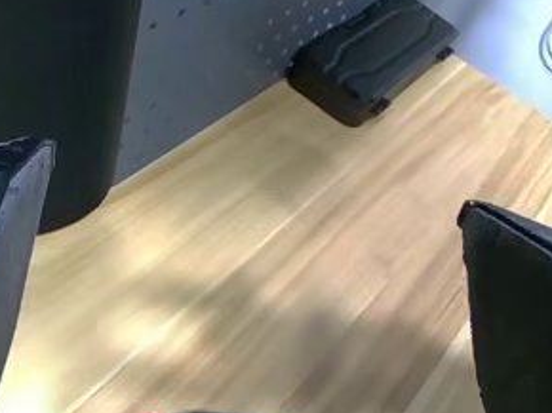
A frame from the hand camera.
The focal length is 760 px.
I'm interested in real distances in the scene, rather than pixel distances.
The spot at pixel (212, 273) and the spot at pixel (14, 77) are 33.4cm apart.
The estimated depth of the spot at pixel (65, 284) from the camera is 46.0cm.
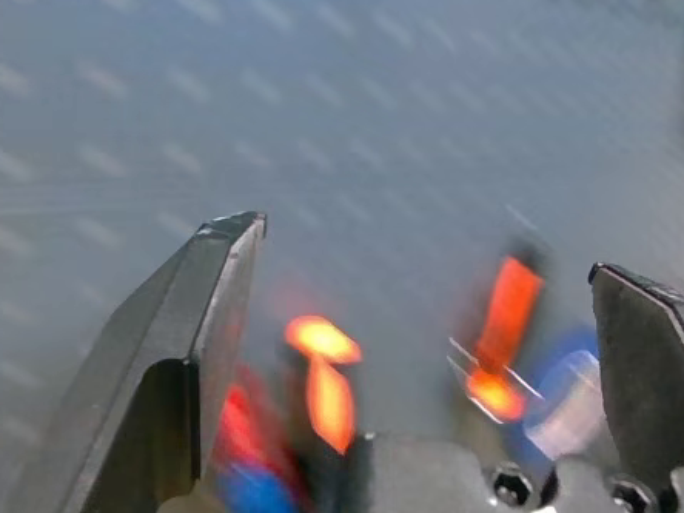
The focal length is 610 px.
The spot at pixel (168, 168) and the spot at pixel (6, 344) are 7.0cm apart.
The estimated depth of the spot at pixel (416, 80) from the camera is 22.9cm.
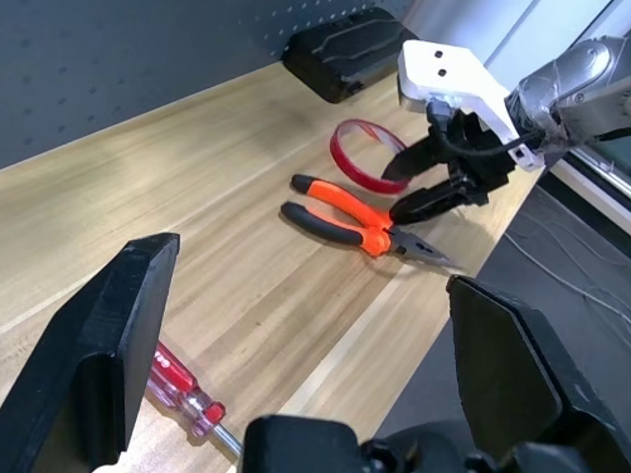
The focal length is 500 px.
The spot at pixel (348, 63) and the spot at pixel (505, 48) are 48.5cm apart.
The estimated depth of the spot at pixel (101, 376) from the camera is 7.7cm.
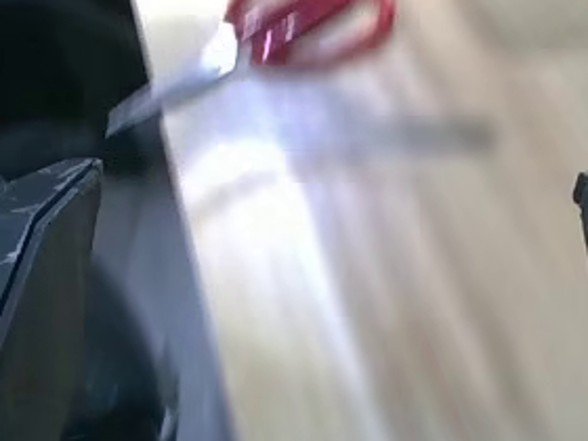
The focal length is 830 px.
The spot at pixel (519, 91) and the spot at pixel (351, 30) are 9.4cm apart.
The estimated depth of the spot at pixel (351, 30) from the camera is 43.9cm.
